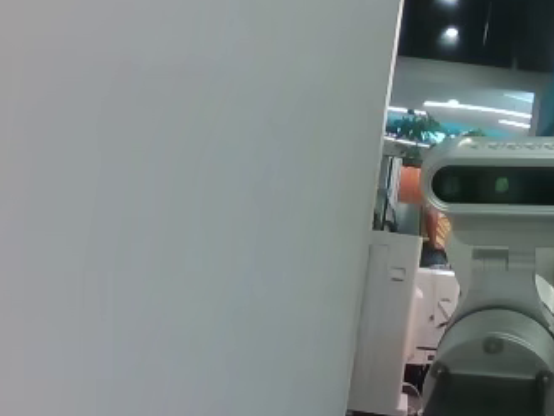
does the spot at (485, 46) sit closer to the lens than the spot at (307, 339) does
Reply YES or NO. NO
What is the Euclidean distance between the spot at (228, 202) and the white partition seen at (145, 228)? 7.0 centimeters
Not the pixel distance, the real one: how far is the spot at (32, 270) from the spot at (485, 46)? 443.1 centimeters
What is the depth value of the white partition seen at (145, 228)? 81.0 centimeters
